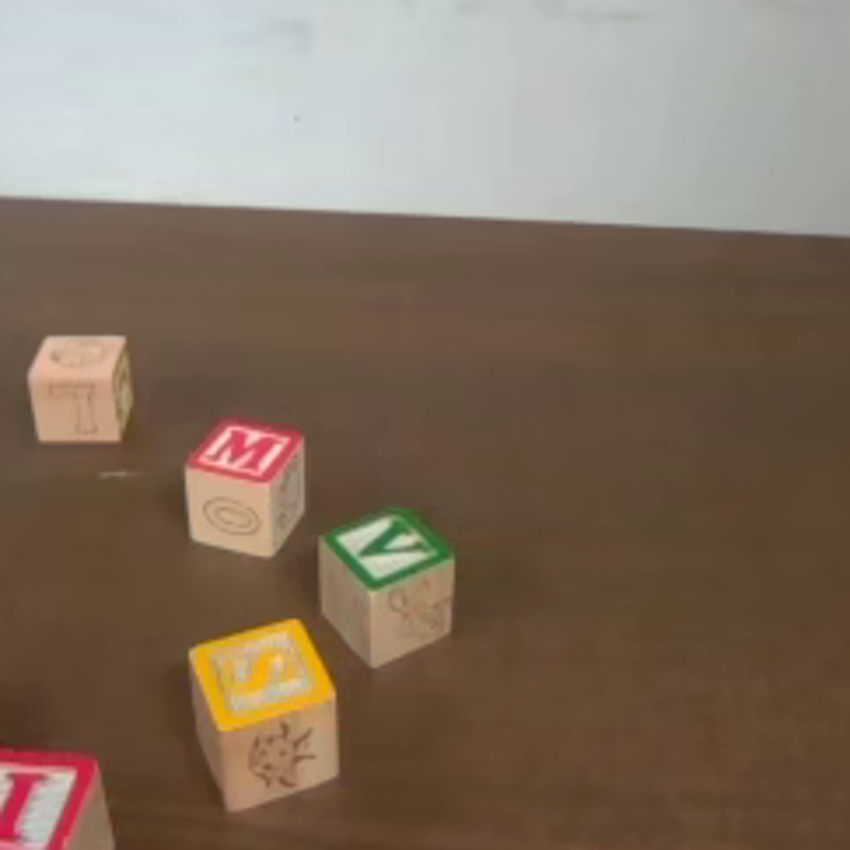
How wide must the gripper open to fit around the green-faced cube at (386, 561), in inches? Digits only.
1.7
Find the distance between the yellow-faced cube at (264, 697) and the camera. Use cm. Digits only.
28.2
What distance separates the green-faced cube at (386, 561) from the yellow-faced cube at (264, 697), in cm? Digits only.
6.0
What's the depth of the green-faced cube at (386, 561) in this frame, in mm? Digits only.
329
